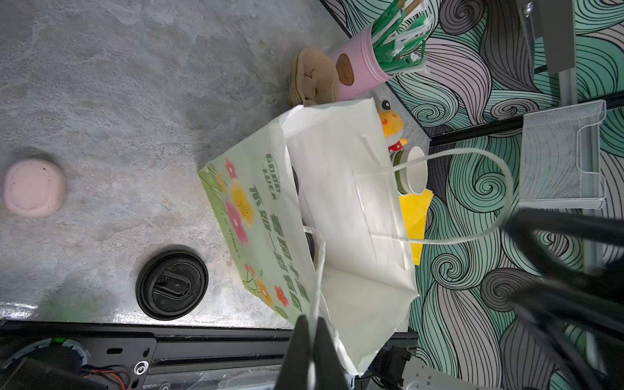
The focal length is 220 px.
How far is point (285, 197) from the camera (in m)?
0.156
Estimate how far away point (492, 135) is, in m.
0.810
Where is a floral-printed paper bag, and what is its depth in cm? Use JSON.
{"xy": [248, 182], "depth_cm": 20.4}
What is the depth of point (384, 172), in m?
0.225
